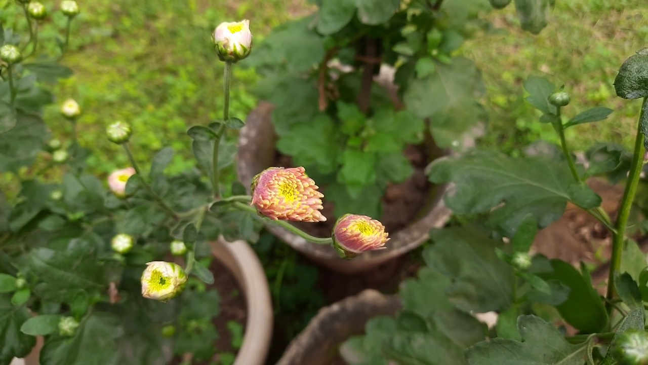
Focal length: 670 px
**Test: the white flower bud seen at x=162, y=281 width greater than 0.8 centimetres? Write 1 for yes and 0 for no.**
1

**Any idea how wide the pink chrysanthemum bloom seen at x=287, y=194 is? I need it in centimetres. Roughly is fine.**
3

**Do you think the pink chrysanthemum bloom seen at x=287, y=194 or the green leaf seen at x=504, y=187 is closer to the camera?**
pink chrysanthemum bloom

